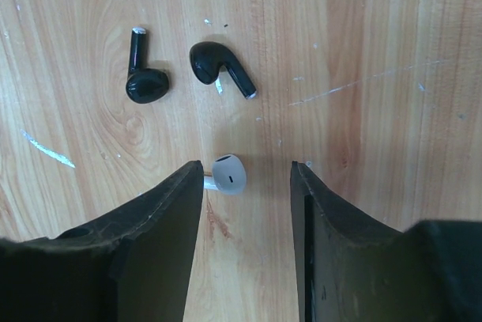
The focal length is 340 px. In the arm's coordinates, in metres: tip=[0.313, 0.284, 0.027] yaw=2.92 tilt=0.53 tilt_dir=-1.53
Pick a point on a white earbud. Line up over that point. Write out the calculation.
White earbud: pixel (227, 179)
Where the gripper would land: (247, 159)
Gap right in the picture ~ -0.009 m
Gap up in the picture ~ -0.010 m
Picture right, in the arm's axes = (cos(yaw), sin(yaw)) = (cos(2.92), sin(2.92)) = (-0.976, 0.220)
Picture up, in the arm's axes = (-sin(yaw), cos(yaw)) = (-0.220, -0.976)
Move = gap right * picture right + gap up * picture up = -0.009 * (-0.976, 0.220) + (-0.010) * (-0.220, -0.976) = (0.011, 0.008) m
Goal = tip + move = (0.313, 0.284) + (0.011, 0.008) = (0.324, 0.292) m
Length of the move = sqrt(0.011**2 + 0.008**2) = 0.014 m
Lined up already (within 0.02 m)? 0.014 < 0.02, so yes
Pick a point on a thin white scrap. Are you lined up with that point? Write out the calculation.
Thin white scrap: pixel (60, 157)
Where the gripper would land: (247, 159)
Gap right in the picture ~ -0.105 m
Gap up in the picture ~ -0.009 m
Picture right, in the arm's axes = (cos(yaw), sin(yaw)) = (cos(2.92), sin(2.92)) = (-0.976, 0.220)
Picture up, in the arm's axes = (-sin(yaw), cos(yaw)) = (-0.220, -0.976)
Move = gap right * picture right + gap up * picture up = -0.105 * (-0.976, 0.220) + (-0.009) * (-0.220, -0.976) = (0.104, -0.014) m
Goal = tip + move = (0.313, 0.284) + (0.104, -0.014) = (0.417, 0.270) m
Length of the move = sqrt(0.104**2 + (-0.014)**2) = 0.105 m
Lined up (within 0.02 m)? 0.105 >= 0.02, so no
